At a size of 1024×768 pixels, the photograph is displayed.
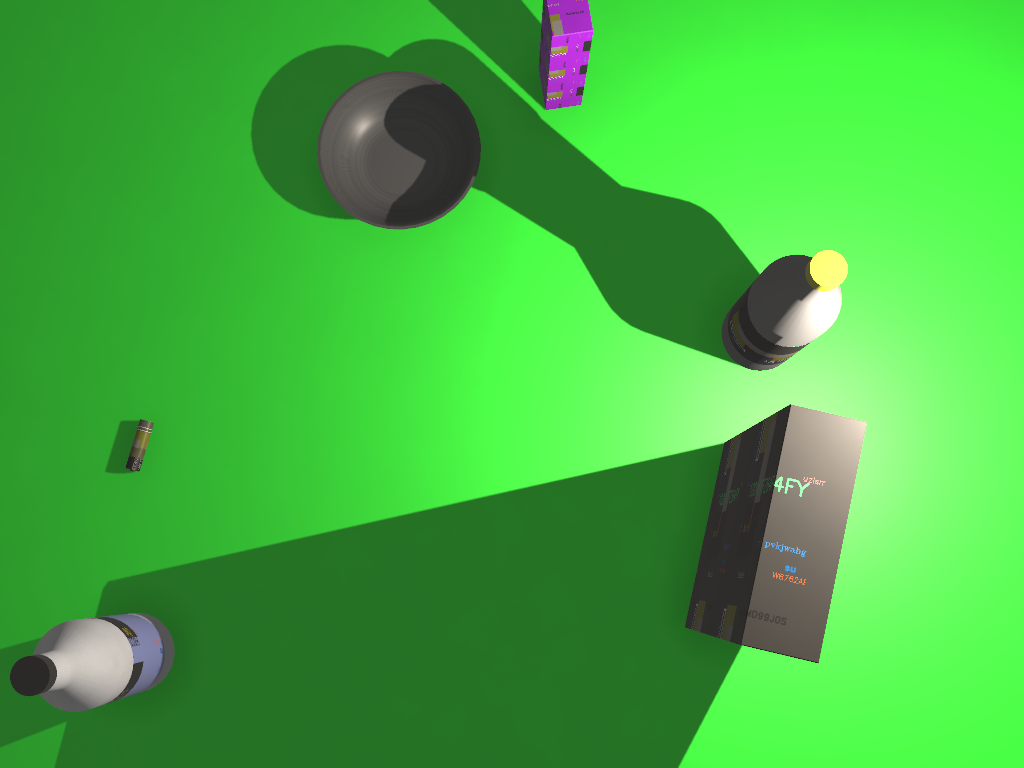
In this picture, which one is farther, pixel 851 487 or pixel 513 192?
pixel 513 192

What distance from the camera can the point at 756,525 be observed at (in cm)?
107.9

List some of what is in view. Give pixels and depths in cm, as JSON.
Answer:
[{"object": "battery", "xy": [139, 445], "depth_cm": 135.6}]

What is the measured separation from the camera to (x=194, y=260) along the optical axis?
1.395m

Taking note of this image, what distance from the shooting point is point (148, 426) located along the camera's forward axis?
1.360 m

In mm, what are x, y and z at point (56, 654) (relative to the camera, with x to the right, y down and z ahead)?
(-358, 213, 1087)

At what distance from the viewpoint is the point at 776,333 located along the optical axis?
1199mm

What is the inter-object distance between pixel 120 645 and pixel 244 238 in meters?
0.438

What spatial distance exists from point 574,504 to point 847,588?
0.916 ft

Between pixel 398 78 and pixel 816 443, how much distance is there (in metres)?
0.591

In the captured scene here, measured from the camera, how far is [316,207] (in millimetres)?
1403

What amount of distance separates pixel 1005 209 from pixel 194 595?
0.900 meters

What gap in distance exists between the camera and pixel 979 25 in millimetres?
1433

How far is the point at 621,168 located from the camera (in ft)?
4.627

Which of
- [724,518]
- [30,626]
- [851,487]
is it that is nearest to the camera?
[851,487]

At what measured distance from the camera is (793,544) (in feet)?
3.413

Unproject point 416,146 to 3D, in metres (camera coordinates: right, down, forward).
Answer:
(-0.097, -0.242, 1.408)

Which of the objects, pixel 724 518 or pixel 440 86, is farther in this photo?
pixel 440 86
